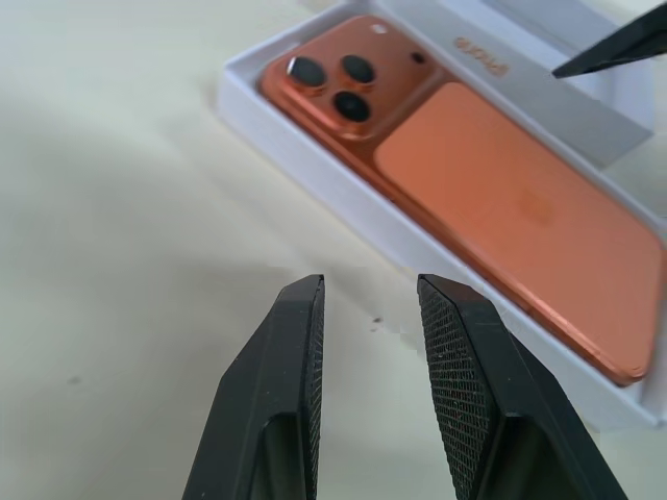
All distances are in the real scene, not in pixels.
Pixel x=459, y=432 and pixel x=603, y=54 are 166 millimeters apart.
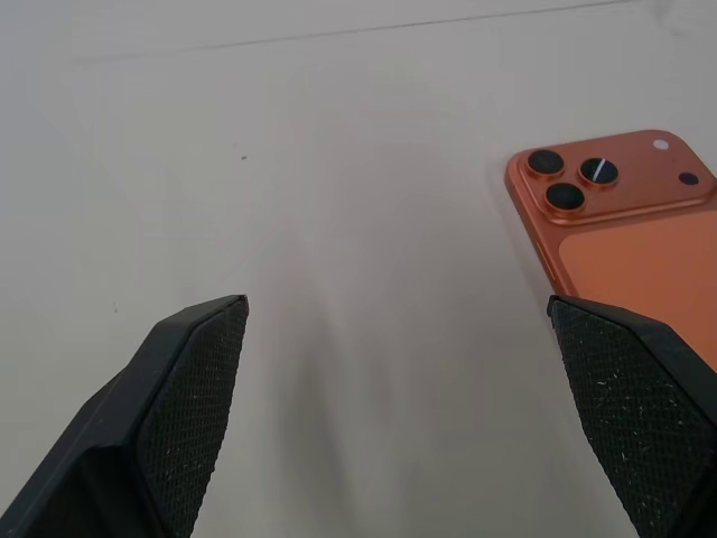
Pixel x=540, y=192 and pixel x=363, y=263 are 77 millimeters apart.
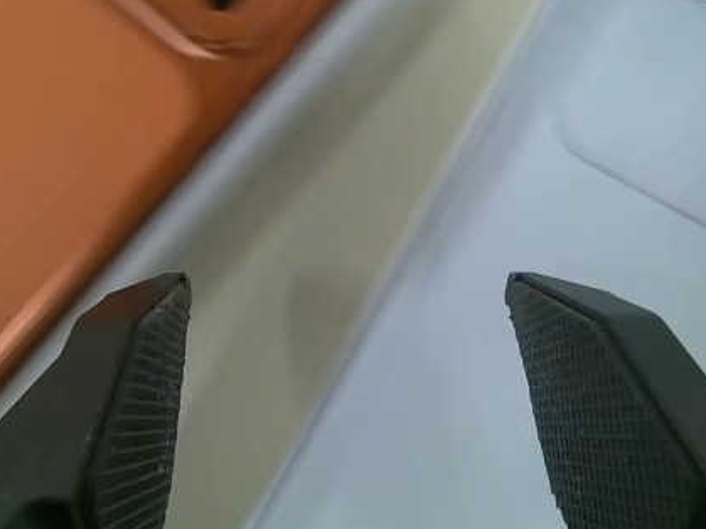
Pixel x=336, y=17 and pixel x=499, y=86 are 44 millimeters apart.
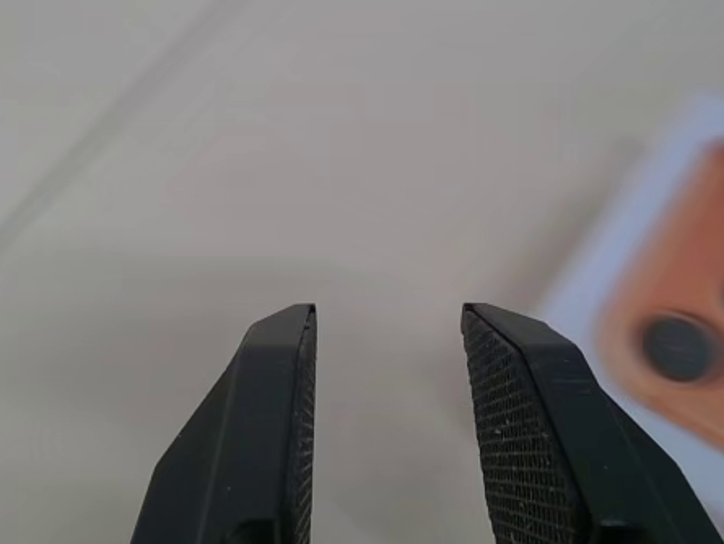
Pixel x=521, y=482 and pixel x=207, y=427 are 36 millimeters apart.
